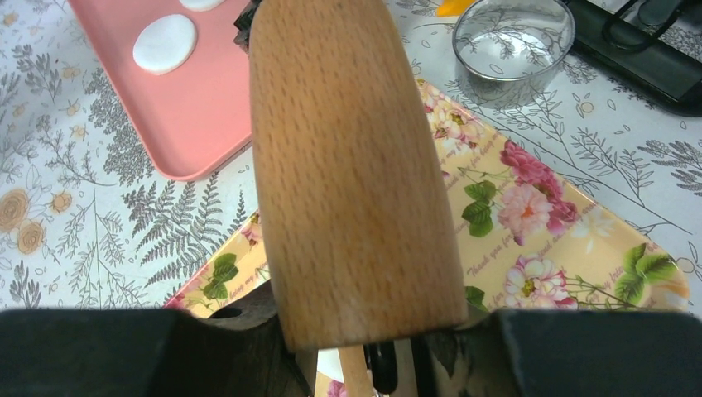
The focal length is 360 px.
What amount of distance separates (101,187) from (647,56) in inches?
16.10

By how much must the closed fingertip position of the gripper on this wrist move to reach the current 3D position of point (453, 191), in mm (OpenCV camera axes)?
(65, -26, 85)

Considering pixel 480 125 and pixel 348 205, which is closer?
pixel 348 205

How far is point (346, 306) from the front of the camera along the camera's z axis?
0.199 ft

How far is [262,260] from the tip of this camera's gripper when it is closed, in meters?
0.120

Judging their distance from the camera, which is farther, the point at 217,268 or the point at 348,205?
the point at 217,268

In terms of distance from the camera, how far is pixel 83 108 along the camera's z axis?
1.098ft

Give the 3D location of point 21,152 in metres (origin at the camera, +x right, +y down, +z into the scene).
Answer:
(-0.318, -0.048, 0.337)

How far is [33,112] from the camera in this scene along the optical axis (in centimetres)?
34.9

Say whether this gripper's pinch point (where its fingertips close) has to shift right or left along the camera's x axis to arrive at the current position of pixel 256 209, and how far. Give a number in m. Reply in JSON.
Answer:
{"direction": "left", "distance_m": 0.067}

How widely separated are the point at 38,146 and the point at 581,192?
451mm

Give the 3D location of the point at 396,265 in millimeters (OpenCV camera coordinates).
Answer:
(7, 11, 62)

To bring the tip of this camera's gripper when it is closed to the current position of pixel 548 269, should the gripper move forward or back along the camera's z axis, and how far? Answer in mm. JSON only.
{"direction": "forward", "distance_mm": 58}

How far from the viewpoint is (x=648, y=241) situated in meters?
0.188

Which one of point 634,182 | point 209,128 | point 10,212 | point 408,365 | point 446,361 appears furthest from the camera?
point 10,212

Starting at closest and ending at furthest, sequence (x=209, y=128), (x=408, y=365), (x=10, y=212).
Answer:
(x=408, y=365)
(x=209, y=128)
(x=10, y=212)

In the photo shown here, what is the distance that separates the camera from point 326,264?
0.062 m

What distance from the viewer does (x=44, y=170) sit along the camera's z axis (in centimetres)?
32.4

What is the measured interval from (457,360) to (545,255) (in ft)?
0.618

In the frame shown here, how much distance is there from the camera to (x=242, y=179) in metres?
0.274

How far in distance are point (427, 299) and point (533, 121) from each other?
217 mm

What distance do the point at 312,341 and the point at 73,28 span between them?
0.471 m

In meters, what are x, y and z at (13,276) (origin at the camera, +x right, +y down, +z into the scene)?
(-0.287, 0.062, 0.298)

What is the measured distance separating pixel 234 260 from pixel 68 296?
0.491 feet

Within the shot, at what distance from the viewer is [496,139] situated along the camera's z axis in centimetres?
22.7

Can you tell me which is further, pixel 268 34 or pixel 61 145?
pixel 61 145

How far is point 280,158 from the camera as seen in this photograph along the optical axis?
0.224 ft
